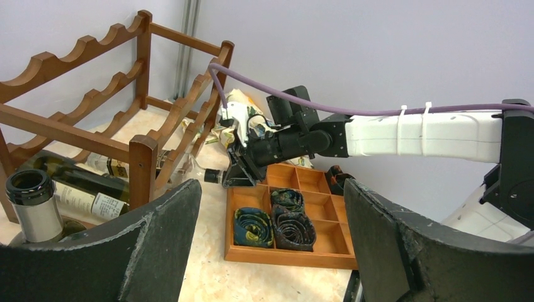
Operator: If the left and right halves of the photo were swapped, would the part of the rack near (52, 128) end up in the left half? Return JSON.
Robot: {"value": "no"}
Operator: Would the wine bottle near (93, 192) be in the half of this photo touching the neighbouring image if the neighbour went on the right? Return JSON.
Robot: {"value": "no"}
